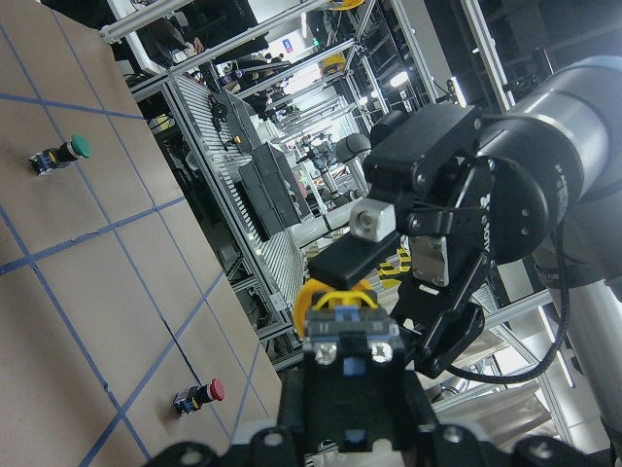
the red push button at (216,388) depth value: 766 mm
